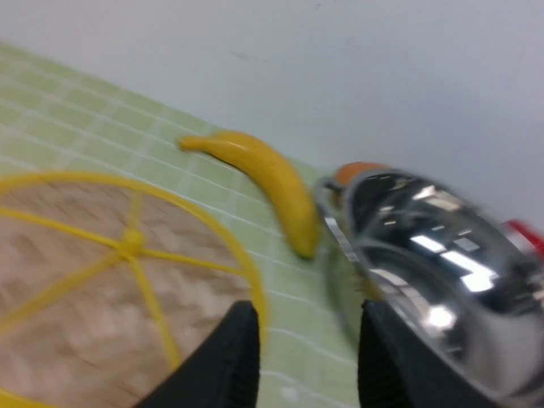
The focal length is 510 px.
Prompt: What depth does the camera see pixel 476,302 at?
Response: 46.3 centimetres

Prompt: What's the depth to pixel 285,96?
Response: 55.8 centimetres

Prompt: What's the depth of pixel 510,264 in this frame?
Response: 48.2 centimetres

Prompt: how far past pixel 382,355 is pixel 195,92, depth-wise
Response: 46.6 centimetres

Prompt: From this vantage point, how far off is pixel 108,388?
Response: 24.0 centimetres

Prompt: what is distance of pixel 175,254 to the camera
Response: 32.2 centimetres

